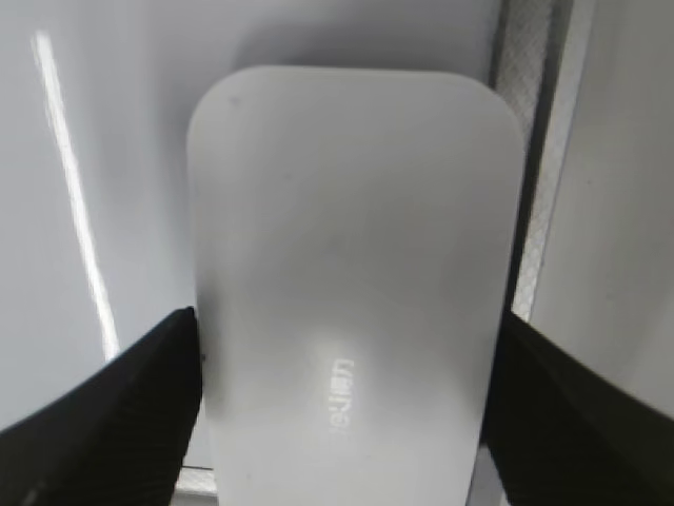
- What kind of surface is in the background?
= A smooth, light grey surface
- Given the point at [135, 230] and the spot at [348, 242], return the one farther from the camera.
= point at [135, 230]
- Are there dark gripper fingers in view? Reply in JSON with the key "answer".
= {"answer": "yes"}
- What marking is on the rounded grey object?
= Small, pale lettering
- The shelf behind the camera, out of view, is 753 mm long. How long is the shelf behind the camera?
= The shelf behind the camera is 753 mm long.
